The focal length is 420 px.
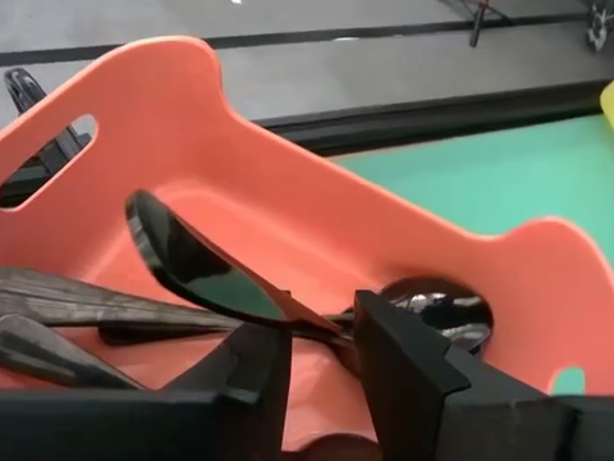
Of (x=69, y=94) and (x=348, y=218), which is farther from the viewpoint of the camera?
(x=348, y=218)

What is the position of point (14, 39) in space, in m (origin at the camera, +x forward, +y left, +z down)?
(1.355, 1.003, -0.657)

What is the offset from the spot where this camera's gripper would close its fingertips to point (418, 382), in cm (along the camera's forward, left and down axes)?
(-4.3, -1.4, 0.4)

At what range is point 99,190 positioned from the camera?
0.177m

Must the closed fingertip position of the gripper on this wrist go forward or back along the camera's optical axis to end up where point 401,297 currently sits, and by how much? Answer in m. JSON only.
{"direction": "forward", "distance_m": 0.083}

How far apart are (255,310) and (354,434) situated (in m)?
0.126

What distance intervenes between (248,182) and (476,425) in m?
0.174

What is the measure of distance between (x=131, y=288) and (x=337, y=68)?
1665mm

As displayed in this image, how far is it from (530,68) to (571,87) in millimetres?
1980

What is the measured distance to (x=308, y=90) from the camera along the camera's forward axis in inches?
62.34

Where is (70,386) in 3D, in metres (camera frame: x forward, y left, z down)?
(0.143, 0.085, 0.056)

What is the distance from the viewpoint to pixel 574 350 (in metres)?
0.151

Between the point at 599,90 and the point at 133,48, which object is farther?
the point at 599,90

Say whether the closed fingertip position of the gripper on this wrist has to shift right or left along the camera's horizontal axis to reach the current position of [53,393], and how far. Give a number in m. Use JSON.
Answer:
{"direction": "left", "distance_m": 0.025}

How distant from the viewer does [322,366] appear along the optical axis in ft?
0.611

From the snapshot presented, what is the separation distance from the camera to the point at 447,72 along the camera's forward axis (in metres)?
1.842

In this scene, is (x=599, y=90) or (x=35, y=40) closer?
(x=599, y=90)

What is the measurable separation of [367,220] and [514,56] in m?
2.210

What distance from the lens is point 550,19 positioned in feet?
7.507

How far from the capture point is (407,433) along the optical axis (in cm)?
7.1

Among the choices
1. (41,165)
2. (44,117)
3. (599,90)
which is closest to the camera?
(44,117)

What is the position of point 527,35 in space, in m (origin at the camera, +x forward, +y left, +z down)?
(2.142, -1.106, -0.981)

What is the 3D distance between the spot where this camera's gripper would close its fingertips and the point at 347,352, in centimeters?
8.4

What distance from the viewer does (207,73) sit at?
0.578ft

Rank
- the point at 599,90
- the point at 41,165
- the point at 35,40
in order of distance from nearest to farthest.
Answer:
1. the point at 41,165
2. the point at 599,90
3. the point at 35,40

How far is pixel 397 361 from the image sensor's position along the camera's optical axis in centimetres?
7.5

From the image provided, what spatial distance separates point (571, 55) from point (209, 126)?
2.497 meters
